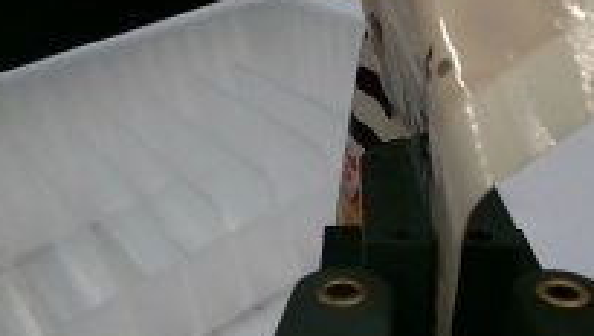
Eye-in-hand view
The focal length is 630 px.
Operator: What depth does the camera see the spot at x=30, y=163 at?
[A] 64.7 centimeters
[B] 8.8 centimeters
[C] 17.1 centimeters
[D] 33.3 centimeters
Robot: D
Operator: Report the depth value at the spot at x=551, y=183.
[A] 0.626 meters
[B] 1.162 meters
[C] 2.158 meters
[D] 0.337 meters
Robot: D
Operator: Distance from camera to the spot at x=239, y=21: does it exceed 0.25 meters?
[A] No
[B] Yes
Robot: B
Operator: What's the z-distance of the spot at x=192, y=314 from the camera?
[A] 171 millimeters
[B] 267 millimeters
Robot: B
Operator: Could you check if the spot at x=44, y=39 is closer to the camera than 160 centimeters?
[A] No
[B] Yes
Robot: B
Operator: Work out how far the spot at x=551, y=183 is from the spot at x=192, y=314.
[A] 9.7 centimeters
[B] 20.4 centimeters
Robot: B
